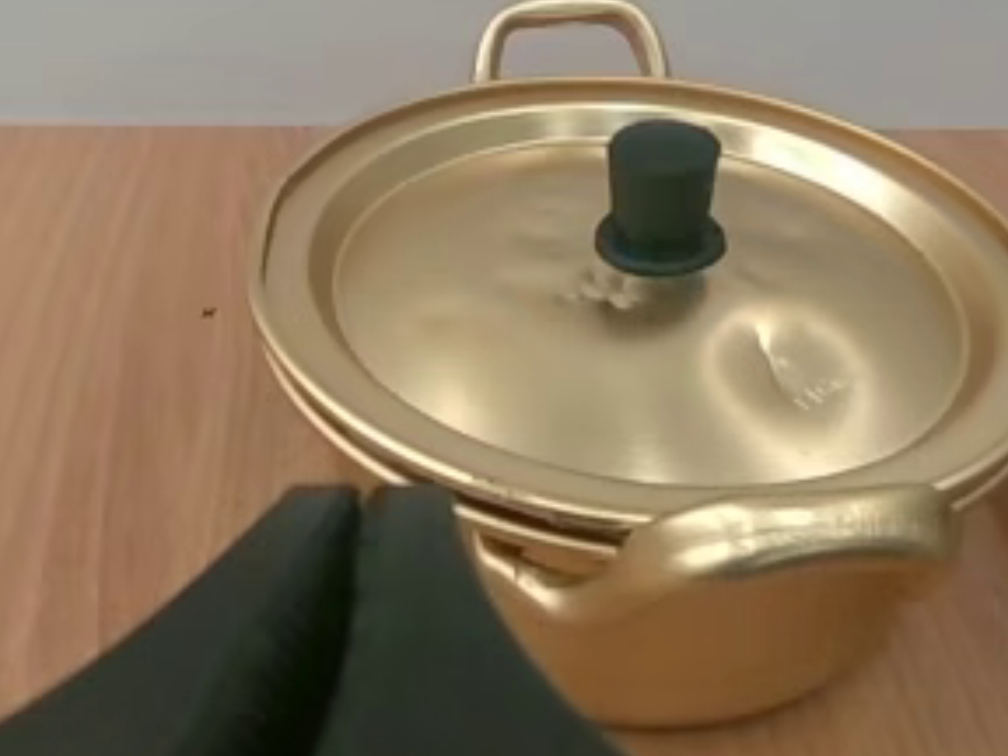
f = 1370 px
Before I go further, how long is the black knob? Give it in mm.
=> 32
